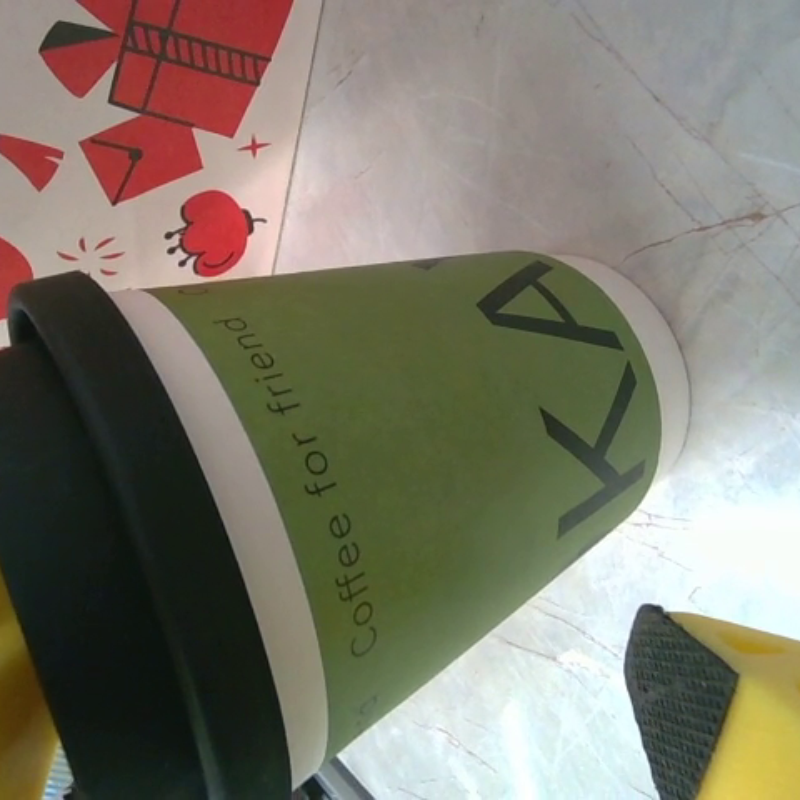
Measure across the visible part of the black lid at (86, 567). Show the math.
Real size ≈ 2.2 cm
Edges: (12, 598), (217, 515)
Apparent size = √((217 - 12)² + (598 - 515)²) = 221 px
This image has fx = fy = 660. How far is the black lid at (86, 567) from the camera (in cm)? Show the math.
Distance = focal length · real size / apparent size = 660 · 2.2 / 221 = 6.6 cm
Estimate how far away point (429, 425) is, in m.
0.086
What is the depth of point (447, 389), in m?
0.090
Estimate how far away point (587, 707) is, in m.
0.182
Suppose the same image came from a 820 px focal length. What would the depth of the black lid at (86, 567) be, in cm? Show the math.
Distance = focal length · real size / apparent size = 820 · 2.2 / 221 = 8.2 cm
